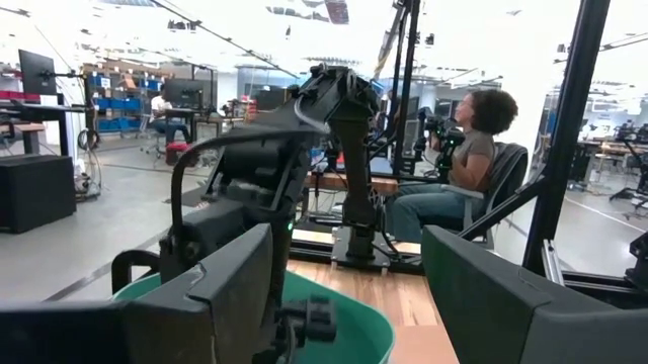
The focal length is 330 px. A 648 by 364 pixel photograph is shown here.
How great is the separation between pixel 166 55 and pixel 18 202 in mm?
3330

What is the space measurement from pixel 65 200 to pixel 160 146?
271.9cm

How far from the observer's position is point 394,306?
577 millimetres

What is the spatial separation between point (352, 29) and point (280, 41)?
3.623 ft

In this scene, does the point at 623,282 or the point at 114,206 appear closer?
the point at 623,282

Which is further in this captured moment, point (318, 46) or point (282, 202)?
point (318, 46)

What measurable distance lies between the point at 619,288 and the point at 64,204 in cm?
380.4

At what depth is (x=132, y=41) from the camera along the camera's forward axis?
495.0 cm

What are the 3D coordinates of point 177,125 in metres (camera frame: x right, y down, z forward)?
(-2.359, -0.934, 5.184)

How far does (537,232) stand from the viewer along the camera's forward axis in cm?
66.2

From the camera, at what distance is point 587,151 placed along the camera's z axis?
4.54 m

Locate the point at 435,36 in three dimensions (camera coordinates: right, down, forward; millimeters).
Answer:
(1528, -2061, 4539)

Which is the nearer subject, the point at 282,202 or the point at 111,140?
the point at 282,202

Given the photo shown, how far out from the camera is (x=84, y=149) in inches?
149.11

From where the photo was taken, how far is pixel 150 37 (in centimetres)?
501.8

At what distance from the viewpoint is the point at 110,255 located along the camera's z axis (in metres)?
2.42

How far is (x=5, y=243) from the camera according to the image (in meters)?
2.45
